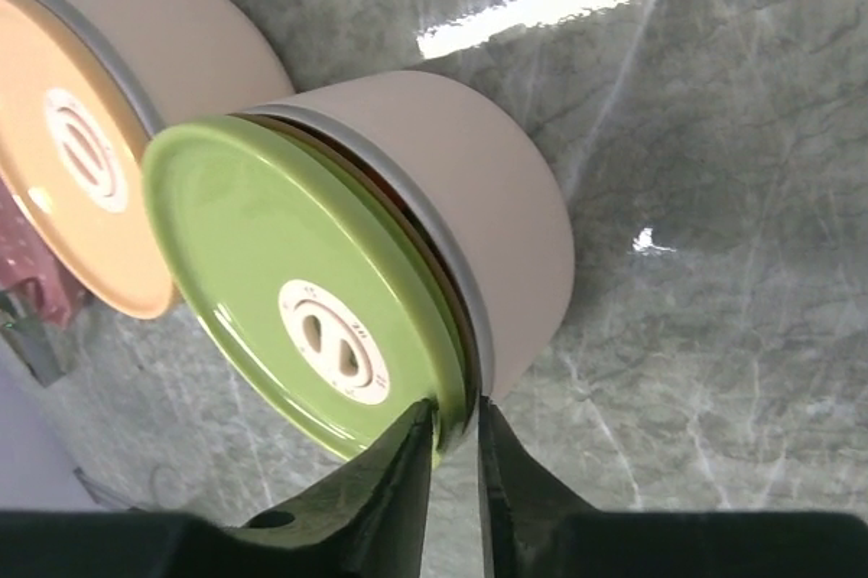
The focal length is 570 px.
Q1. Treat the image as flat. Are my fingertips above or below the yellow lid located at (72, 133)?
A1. below

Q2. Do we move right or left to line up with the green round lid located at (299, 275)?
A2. left

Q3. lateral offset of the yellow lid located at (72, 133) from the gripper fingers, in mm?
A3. left by 132 mm

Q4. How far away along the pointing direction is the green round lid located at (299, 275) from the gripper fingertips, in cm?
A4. approximately 2.9 cm

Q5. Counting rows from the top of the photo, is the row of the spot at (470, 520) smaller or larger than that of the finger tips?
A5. larger

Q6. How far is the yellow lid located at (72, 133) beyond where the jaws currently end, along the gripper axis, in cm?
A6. approximately 9.5 cm

